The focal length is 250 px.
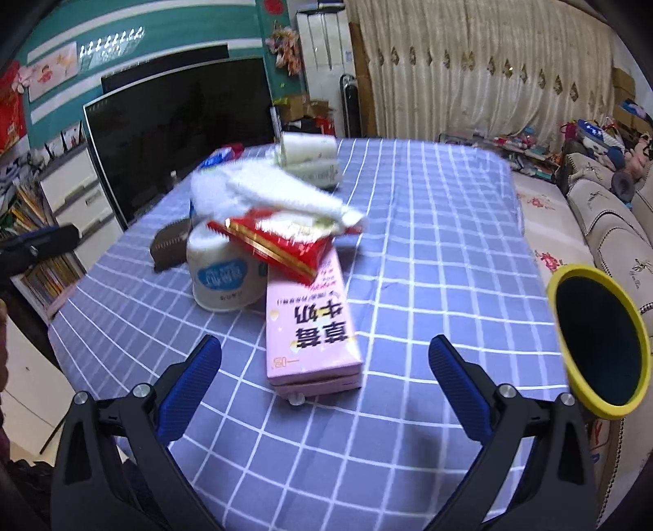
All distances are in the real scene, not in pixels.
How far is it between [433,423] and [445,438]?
0.49 inches

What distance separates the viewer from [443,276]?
0.638 feet

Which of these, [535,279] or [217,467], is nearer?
[217,467]

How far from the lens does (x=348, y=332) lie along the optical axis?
0.128m

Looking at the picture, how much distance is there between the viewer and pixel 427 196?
0.296 metres

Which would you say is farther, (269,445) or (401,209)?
(401,209)

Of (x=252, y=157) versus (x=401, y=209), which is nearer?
(x=401, y=209)

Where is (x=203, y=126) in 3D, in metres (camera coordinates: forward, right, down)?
(1.427, -0.853, -1.009)

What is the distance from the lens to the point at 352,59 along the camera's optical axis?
6.196ft

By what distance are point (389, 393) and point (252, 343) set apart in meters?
0.101

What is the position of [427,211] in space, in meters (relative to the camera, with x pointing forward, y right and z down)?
(0.269, 0.119, -0.065)

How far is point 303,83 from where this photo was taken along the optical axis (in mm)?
2124

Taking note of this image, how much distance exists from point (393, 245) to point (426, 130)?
278.0cm

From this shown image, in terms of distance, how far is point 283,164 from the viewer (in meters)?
0.368

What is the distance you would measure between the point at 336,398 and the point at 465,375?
0.085 m

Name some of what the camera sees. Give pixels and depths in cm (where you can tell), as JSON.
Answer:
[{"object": "pink milk carton", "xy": [312, 326], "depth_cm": 13.4}, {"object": "yellow-rimmed bin", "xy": [600, 347]}]

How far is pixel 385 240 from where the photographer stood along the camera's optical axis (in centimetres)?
23.9

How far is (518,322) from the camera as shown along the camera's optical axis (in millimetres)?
147
